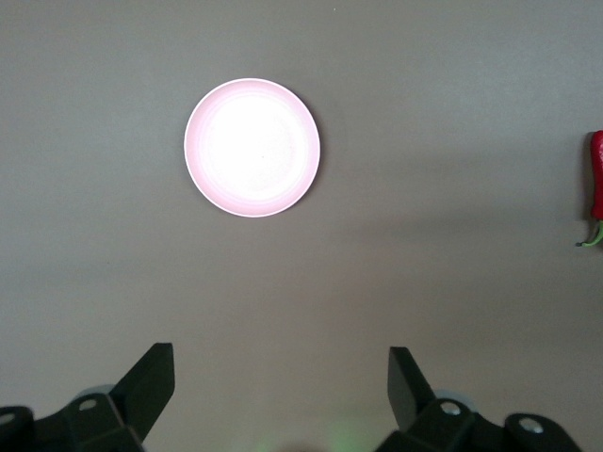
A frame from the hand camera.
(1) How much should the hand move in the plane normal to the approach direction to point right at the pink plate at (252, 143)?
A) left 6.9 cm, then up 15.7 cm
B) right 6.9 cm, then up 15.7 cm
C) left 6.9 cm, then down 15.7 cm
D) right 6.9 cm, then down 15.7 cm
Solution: A
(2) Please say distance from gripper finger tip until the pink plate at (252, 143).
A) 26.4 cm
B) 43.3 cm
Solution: B
